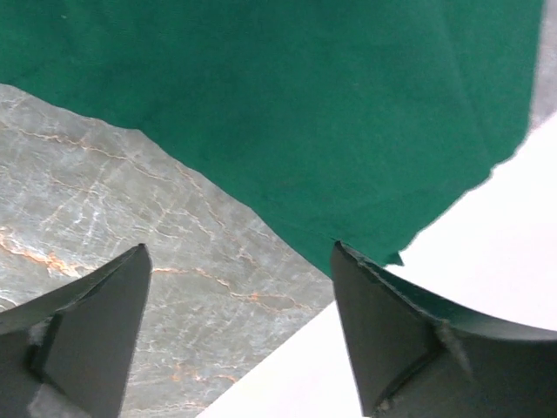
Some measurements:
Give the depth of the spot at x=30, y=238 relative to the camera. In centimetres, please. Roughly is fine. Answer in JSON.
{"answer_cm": 18}

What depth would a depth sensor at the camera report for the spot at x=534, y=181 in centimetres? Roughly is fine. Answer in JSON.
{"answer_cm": 42}

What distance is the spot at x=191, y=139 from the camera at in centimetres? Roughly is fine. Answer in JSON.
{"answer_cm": 20}

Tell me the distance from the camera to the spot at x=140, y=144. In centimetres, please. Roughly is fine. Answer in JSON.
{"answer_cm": 19}

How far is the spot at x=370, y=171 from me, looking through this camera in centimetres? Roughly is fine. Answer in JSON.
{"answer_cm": 30}

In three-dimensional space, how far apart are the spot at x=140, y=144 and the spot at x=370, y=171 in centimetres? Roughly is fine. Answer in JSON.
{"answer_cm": 18}

